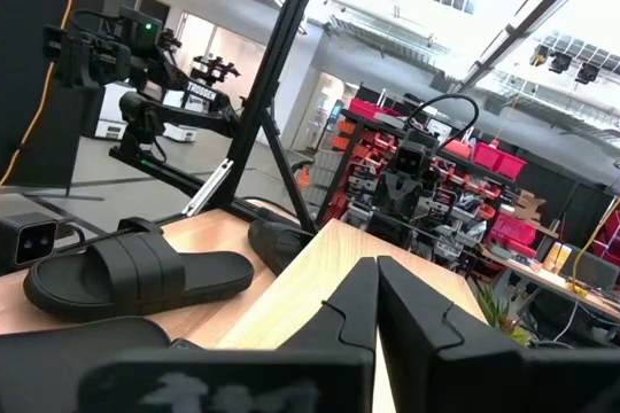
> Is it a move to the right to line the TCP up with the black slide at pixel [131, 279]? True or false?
False
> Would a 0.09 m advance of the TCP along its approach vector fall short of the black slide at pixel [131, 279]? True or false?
True
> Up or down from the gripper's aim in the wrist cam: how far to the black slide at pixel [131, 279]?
Down 0.143 m
